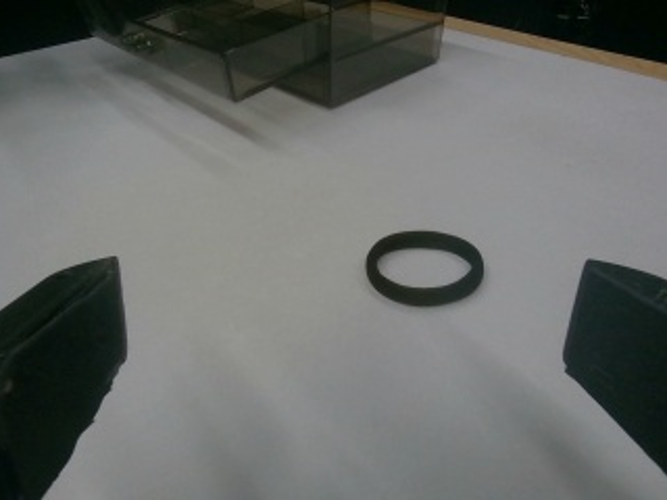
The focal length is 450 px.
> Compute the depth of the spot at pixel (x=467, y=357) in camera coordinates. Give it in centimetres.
Around 17.5 cm.
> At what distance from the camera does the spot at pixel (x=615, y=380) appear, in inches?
Around 3.4 in.
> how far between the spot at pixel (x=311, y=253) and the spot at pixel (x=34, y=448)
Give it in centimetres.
Around 16.5 cm.
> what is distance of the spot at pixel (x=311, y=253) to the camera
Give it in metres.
Around 0.219 m.
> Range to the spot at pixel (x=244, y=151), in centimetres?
Around 29.5 cm.
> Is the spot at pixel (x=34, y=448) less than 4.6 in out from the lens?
Yep.
